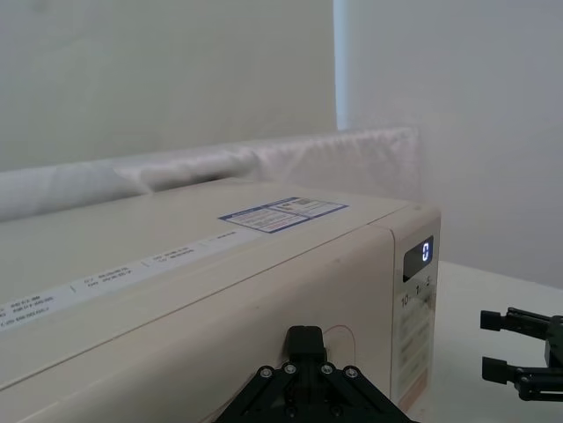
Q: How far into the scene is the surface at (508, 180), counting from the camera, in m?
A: 0.756 metres.
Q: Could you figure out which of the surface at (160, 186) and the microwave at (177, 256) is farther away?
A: The surface at (160, 186).
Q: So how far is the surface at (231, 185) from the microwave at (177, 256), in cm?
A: 23.4 centimetres.
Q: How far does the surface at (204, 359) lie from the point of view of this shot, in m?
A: 0.148 metres.
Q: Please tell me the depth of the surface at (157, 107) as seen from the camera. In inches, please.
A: 21.2 inches.
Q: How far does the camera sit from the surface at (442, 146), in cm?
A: 81.6 centimetres.
